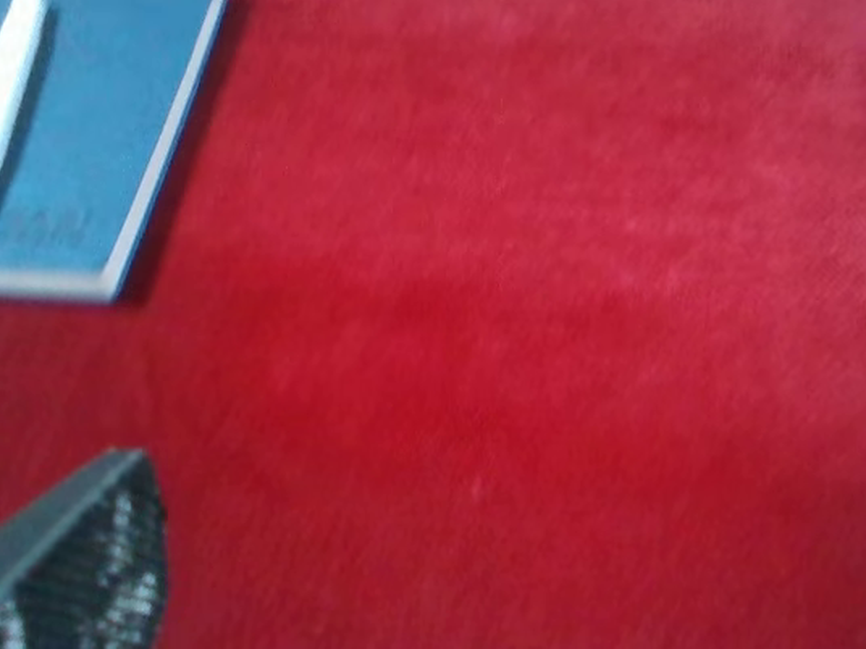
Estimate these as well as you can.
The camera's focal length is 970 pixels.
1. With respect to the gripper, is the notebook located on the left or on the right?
left
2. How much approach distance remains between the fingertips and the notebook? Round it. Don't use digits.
thirty-seven centimetres
